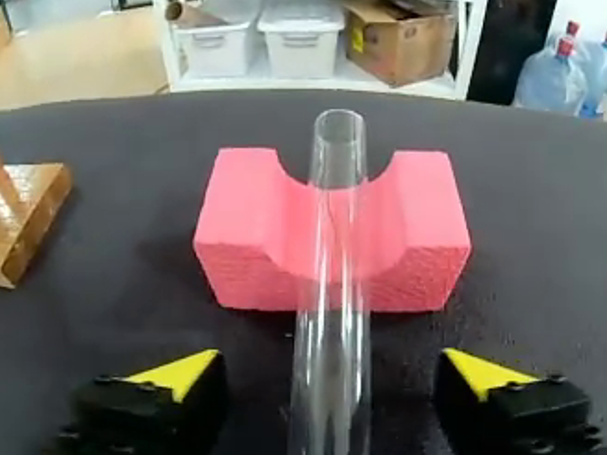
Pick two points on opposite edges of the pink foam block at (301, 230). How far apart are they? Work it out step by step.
Actual span ≈ 7.8 cm
Edges: (197, 229), (467, 232)
Span in pixels = √((467 − 197)² + (232 − 229)²) = 270 px
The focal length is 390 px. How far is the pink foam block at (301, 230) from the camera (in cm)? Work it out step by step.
Depth = focal length × actual span / span in pixels = 390 × 7.8 / 270 = 11.3 cm
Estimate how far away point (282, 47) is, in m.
1.31
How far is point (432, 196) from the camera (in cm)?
11.7
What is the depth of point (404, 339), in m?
0.13
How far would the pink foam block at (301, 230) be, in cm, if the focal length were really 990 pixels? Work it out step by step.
Depth = focal length × actual span / span in pixels = 990 × 7.8 / 270 = 28.6 cm
